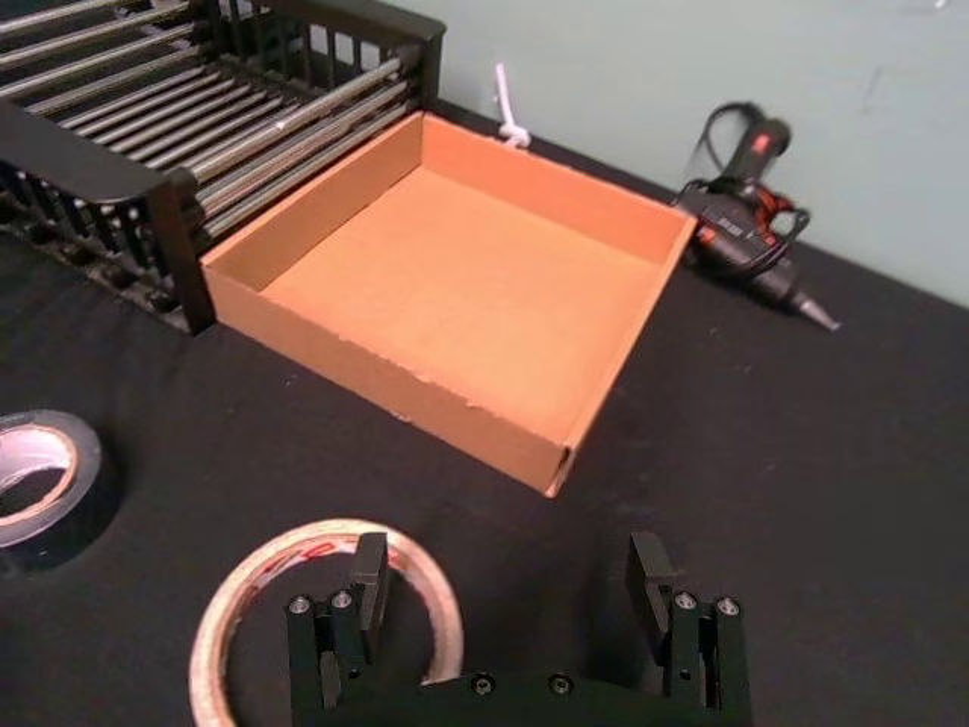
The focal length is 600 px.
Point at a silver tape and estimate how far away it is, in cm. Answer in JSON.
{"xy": [49, 529], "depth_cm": 21.1}
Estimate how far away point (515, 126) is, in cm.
46.3
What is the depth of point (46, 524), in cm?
21.1
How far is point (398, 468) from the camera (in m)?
0.27
